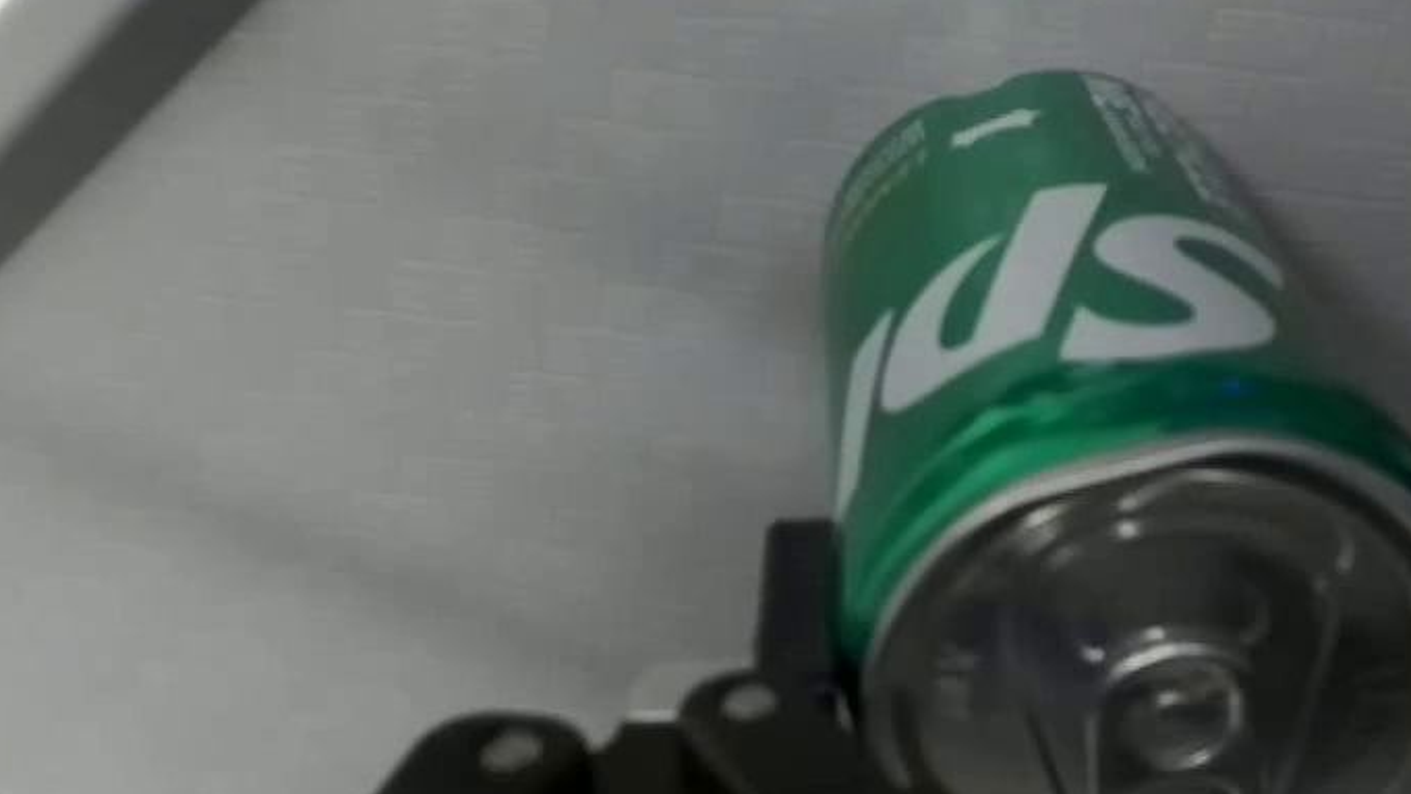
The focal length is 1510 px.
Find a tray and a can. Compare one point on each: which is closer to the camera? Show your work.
Tray: pixel (233, 438), depth ≈ 24.4 cm
Can: pixel (1163, 608), depth ≈ 13.4 cm
Comparison: 13.4 < 24.4
Answer: can
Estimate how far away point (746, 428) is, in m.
0.238
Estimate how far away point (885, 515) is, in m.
0.139
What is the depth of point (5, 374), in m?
0.241
